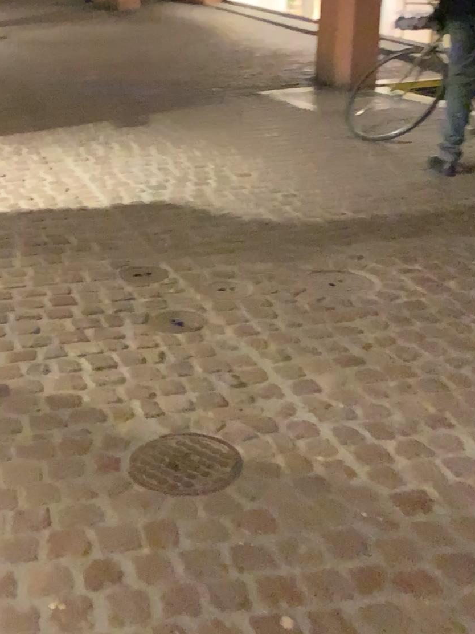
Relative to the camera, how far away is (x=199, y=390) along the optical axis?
267 cm

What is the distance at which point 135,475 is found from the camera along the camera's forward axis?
225 centimetres

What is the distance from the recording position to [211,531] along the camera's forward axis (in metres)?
2.06

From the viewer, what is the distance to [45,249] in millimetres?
3723

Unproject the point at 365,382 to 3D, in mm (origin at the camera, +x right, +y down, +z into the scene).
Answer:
(386, 196, 2760)

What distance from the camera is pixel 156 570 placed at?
1931mm

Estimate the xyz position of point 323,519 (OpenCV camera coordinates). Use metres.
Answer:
(0.20, 0.47, 2.13)

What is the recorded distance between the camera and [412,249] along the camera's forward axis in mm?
3891

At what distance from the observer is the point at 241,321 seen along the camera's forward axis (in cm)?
313

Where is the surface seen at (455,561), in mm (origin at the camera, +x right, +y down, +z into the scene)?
(476, 535, 2010)

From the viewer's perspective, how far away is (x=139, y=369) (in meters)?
2.77

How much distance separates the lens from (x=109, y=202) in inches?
171

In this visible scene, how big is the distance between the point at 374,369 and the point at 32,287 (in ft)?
4.30
